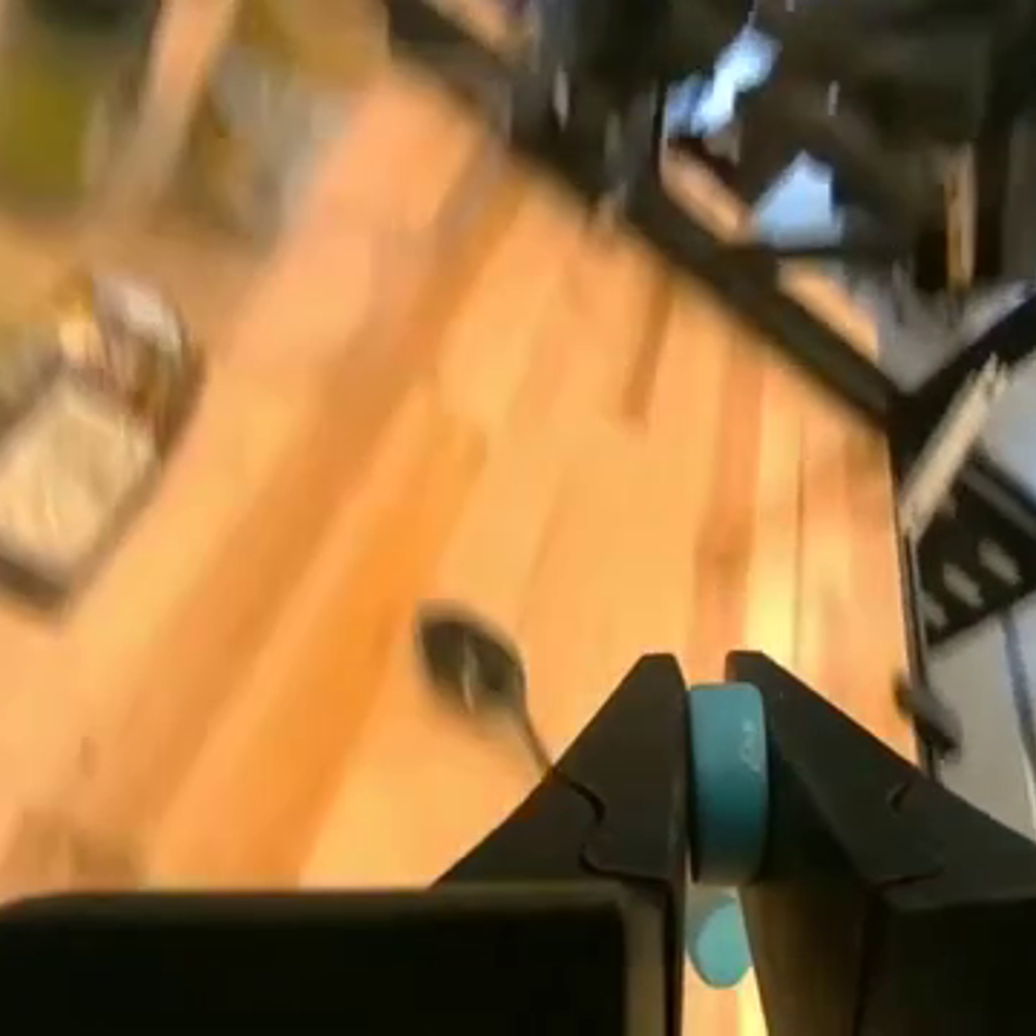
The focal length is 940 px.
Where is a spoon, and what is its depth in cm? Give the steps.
Location: (470, 657)
Edge pixels: (468, 715), (513, 652)
Size in pixels = sqrt((513 - 468)^2 + (715 - 652)^2) = 77 px
True size: about 3.4 cm
Distance from the camera = focal length * true size / size in pixels = 940 * 3.4 / 77 = 41.5 cm
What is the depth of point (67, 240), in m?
0.388
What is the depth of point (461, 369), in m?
0.501
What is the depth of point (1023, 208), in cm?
32.3
